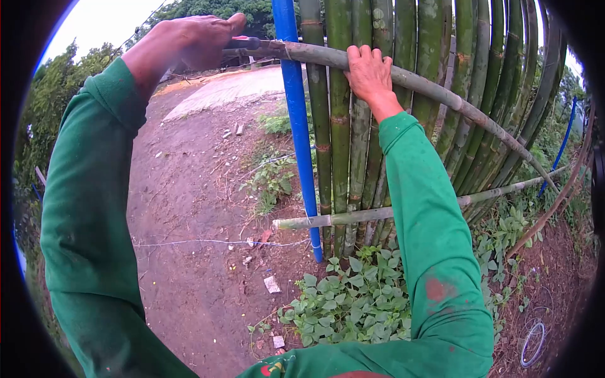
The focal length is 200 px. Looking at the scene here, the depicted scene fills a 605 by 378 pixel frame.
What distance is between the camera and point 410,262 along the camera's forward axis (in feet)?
0.71

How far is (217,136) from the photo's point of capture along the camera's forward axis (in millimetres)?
2384

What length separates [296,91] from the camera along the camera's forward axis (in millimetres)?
416

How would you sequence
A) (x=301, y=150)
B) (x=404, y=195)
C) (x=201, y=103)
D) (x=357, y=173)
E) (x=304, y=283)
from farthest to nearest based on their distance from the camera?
(x=201, y=103)
(x=304, y=283)
(x=357, y=173)
(x=301, y=150)
(x=404, y=195)

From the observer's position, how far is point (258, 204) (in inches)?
64.37

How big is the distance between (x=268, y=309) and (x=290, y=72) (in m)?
1.34

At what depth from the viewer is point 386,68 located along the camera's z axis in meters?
0.30

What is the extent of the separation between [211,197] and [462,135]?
195.9 cm

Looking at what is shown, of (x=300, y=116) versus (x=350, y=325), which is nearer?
(x=300, y=116)

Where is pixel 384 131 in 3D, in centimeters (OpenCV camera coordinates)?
(12.3, -9.5, 28.7)

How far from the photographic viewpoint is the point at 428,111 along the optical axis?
0.43 metres

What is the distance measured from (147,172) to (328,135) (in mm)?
2726

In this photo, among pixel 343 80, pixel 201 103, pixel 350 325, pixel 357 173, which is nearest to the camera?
pixel 343 80

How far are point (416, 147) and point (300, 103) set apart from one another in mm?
307

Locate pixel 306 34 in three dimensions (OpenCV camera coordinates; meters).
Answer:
(-0.004, -0.324, 0.308)

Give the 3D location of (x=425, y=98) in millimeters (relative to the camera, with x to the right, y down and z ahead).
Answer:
(310, -242, 405)

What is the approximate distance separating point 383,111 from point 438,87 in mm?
207

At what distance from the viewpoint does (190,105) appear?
3.32 metres

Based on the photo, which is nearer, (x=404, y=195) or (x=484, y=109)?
(x=404, y=195)

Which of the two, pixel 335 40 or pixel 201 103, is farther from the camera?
pixel 201 103

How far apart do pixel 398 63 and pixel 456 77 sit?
20.1 cm

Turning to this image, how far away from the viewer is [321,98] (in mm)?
432

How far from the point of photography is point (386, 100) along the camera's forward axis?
0.955 ft
